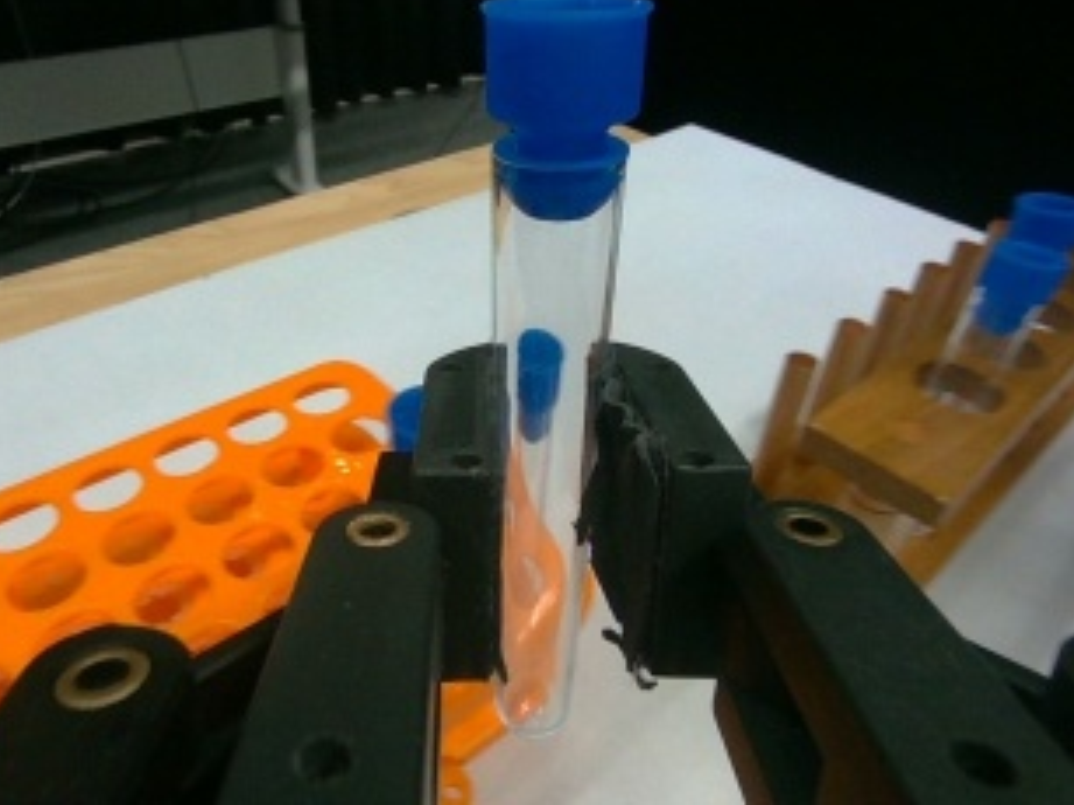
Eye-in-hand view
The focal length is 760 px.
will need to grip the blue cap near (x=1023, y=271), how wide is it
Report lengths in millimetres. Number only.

16

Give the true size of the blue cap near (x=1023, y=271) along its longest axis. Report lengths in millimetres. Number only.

23

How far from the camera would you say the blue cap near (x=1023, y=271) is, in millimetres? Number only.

178

